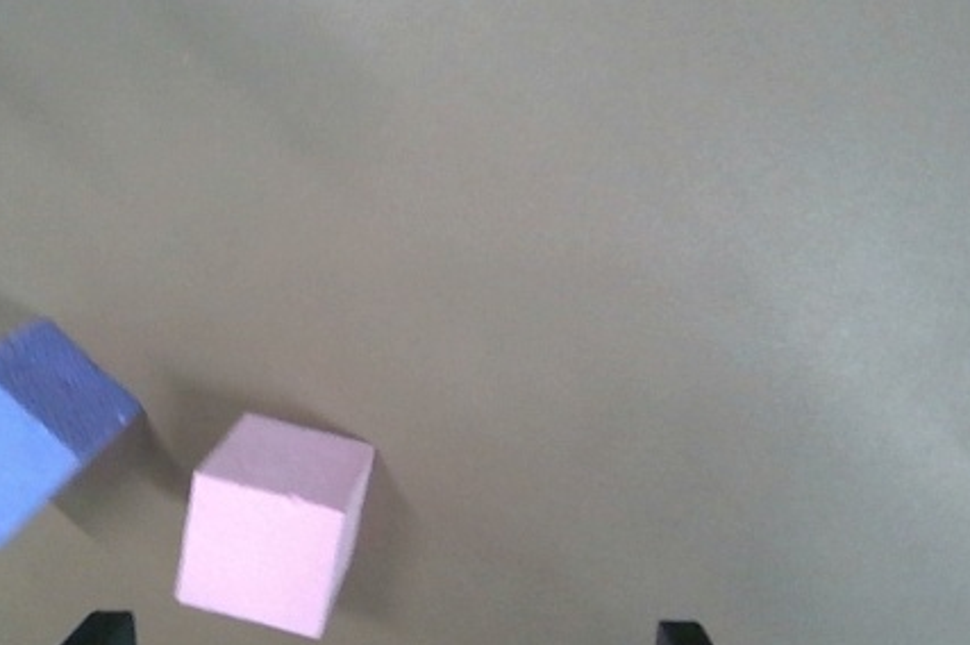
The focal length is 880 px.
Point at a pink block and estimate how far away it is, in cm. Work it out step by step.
Pixel: (276, 503)
Edges: (247, 618), (295, 426)
Size in the image = √((295 − 247)² + (618 − 426)²) = 198 px
Physical size ≈ 8.1 cm
Depth = focal length × physical size ÷ size in the image = 880 × 8.1 ÷ 198 = 36.0 cm
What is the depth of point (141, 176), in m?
0.367
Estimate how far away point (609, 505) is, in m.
0.392
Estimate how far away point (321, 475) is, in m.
0.355
